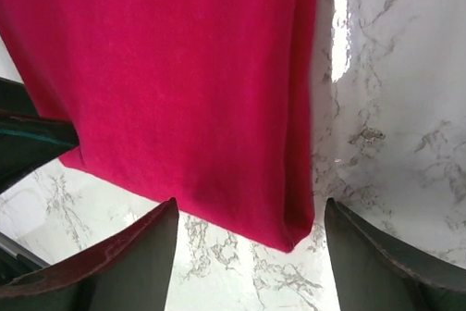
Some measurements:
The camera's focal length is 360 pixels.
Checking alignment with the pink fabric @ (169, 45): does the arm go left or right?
Left
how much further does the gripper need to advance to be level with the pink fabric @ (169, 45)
0.046 meters
